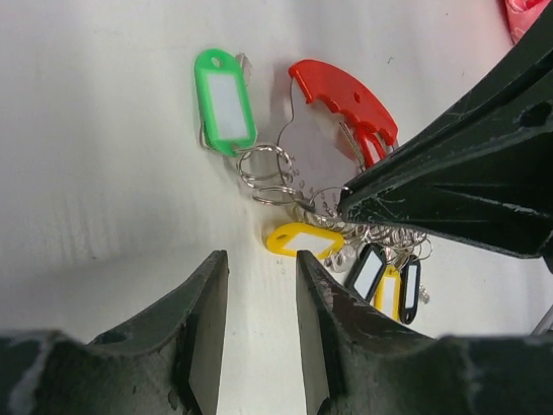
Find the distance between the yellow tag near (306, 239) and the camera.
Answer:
0.192 m.
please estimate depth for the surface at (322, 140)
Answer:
0.218 m.
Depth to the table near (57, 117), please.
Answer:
0.129 m.
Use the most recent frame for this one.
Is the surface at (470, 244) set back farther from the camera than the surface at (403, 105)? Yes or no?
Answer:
No.
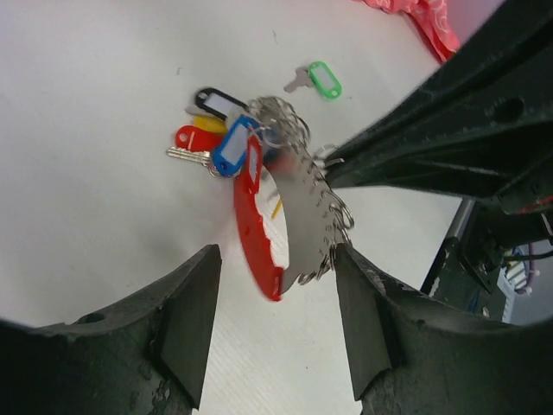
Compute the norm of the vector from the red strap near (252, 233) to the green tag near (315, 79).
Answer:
0.218 m.
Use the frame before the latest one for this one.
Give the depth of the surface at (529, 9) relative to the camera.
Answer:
0.443 m.
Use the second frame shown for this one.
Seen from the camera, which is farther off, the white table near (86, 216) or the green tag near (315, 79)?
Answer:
The green tag.
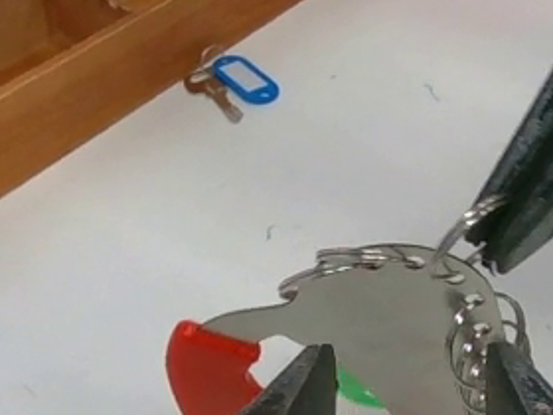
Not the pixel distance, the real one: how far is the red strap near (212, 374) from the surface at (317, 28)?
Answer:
0.344 m.
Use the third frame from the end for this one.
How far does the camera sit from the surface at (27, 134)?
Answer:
0.123 m.
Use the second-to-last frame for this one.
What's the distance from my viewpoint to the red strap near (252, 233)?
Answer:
0.225 m.
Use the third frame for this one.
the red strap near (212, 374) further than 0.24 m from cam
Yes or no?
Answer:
No.
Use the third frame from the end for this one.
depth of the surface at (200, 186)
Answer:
0.167 m.
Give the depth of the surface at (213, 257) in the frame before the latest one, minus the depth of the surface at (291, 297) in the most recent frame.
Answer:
-0.035 m.
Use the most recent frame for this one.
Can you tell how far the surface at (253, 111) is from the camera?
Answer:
0.437 m.
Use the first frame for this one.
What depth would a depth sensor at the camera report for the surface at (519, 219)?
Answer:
0.161 m.
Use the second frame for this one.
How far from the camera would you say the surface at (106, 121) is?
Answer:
0.230 m.
